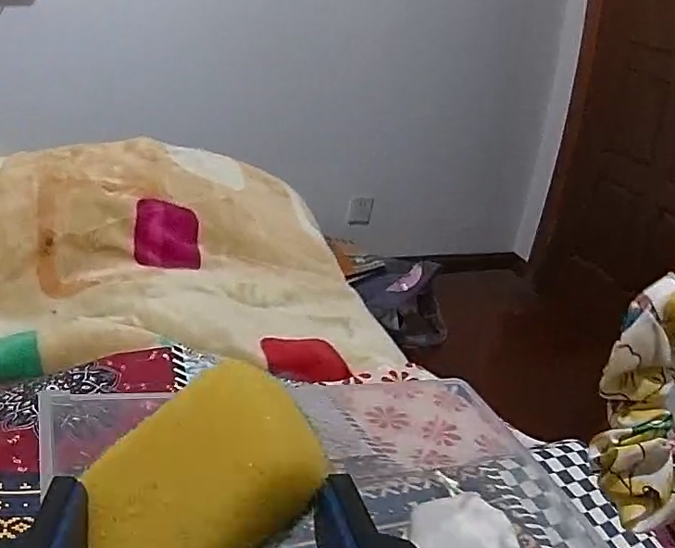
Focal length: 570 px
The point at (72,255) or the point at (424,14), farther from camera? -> Checking the point at (72,255) against the point at (424,14), the farther from the camera turns out to be the point at (424,14).
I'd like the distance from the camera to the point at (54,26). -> The distance from the camera to the point at (54,26) comes out to 3.8 feet.
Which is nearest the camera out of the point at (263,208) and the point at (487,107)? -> Of the point at (263,208) and the point at (487,107), nearest the camera position is the point at (263,208).
